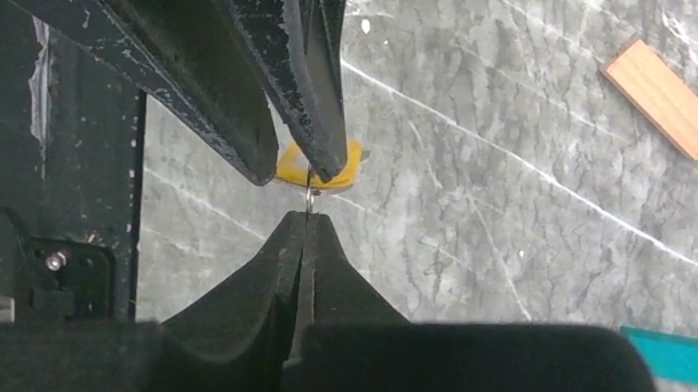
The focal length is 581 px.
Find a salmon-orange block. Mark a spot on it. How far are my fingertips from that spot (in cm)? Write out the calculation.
Where the fingertips would meet: at (305, 226), depth ≈ 14.9 cm
Salmon-orange block: at (665, 98), depth ≈ 32.2 cm
Forward = object depth - fingertip depth = 32.2 - 14.9 = 17.3 cm
Right of the fingertips ≈ 19.5 cm
Down from the fingertips ≈ -5.0 cm
Distance = √(forward² + right² + down²) = √(17.3² + 19.5² + (-5.0)²) = 26.5 cm
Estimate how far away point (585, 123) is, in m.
0.344
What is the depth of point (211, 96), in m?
0.119
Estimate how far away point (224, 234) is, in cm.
38.7
